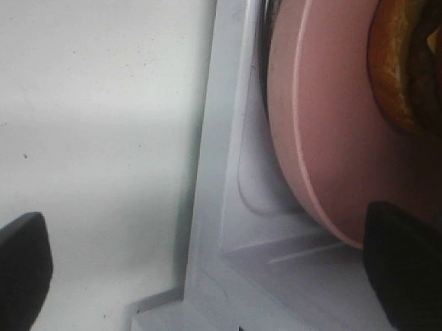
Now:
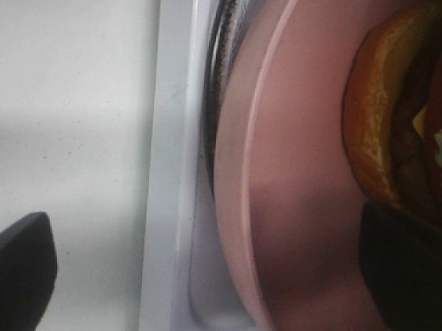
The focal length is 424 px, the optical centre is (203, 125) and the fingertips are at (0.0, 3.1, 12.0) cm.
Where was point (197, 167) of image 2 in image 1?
[250, 74]
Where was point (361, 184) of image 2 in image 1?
[381, 107]
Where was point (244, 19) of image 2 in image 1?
out of view
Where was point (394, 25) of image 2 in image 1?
out of view
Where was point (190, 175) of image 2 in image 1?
[245, 79]
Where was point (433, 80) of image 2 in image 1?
out of view
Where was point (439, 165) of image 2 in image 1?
out of view
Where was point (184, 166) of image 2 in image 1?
[239, 71]
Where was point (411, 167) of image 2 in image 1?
[424, 80]
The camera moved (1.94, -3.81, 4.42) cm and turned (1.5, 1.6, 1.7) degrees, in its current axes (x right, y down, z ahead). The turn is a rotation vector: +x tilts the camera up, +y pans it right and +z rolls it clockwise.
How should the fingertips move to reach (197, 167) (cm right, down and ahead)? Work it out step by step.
Match in image 1: (250, 74)
Lens distortion: small
Without the rotation = (250, 74) rotated by (-1.5, -1.6, -1.7) degrees = (237, 84)
Parallax in y = 84 - 167 = -83 px
Pixels from centre = 84 - 125 = -41 px
Depth = (focal length * move down - pixels from centre * move ahead) / parallax = (424 * (-3.81) - (-41) * 4.42) / (-83) = (-1615.44 - (-181.22)) / (-83) = -1434.22 / (-83) = 17.3 cm
Right of the camera = (x - centre x) * depth / focal length = (197 - 203) * 17.3 / 424 = -0.2 cm
Down from the camera = (y - centre y) * depth / focal length = (167 - 125) * 17.3 / 424 = 1.7 cm
From the fingertips = (right, down, depth) - fingertips = (-0.2, 1.7, 17.3) - (0.0, 3.1, 12.0) = (-0.2, -1.4, 5.3) cm
Between the fingers? no
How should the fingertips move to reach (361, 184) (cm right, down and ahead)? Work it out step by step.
Match in image 1: (381, 107)
Lens distortion: small
Without the rotation = (381, 107) rotated by (-1.5, -1.6, -1.7) degrees = (367, 113)
Parallax in y = 113 - 184 = -71 px
Pixels from centre = 113 - 125 = -12 px
Depth = (focal length * move down - pixels from centre * move ahead) / parallax = (424 * (-3.81) - (-12) * 4.42) / (-71) = (-1615.44 - (-53.04)) / (-71) = -1562.4 / (-71) = 22.0 cm
Right of the camera = (x - centre x) * depth / focal length = (361 - 203) * 22.0 / 424 = 8.2 cm
Down from the camera = (y - centre y) * depth / focal length = (184 - 125) * 22.0 / 424 = 3.1 cm
From the fingertips = (right, down, depth) - fingertips = (8.2, 3.1, 22.0) - (0.0, 3.1, 12.0) = (8.2, 0.0, 10.0) cm
Between the fingers? no
